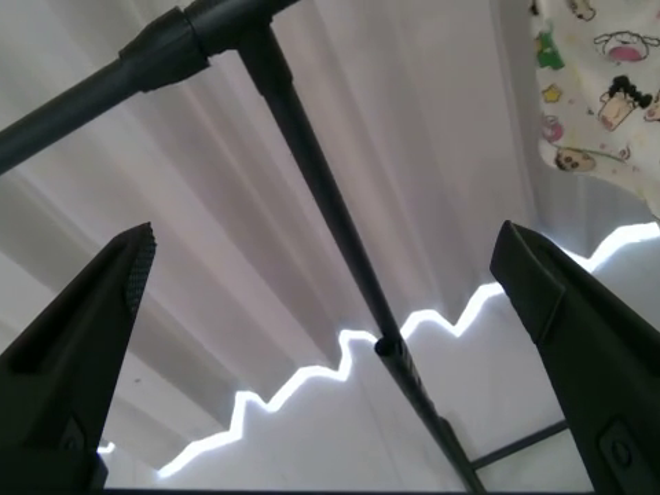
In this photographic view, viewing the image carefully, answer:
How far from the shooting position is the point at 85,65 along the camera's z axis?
2.177ft

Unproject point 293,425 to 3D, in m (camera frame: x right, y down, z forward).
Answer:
(-0.103, 0.494, 1.238)

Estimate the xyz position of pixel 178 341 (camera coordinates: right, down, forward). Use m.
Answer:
(-0.384, 0.238, 1.102)

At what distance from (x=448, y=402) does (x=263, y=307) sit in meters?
0.527

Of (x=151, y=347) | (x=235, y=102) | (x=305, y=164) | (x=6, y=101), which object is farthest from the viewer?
(x=151, y=347)

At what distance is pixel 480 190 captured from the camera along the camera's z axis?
43.65 inches

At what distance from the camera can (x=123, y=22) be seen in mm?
657

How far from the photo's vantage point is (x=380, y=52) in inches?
32.72

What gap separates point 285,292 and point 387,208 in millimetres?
321

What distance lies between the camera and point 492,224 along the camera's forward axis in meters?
1.183

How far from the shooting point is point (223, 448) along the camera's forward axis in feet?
4.115

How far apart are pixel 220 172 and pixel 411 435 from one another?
31.10 inches

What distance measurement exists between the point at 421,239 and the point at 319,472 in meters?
0.643

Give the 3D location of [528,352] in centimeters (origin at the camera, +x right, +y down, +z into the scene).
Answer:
(49.5, 26.5, 117.8)

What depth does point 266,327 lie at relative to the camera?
1169mm

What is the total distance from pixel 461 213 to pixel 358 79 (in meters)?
0.459

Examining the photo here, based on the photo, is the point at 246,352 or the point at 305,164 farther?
the point at 246,352

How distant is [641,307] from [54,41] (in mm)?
1361

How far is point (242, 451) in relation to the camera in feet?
4.044

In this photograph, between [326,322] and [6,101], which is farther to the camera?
[326,322]

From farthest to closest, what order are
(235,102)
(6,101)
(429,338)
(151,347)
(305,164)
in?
1. (429,338)
2. (151,347)
3. (235,102)
4. (6,101)
5. (305,164)

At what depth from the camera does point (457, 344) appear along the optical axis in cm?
124.8

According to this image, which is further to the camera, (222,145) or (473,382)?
(473,382)
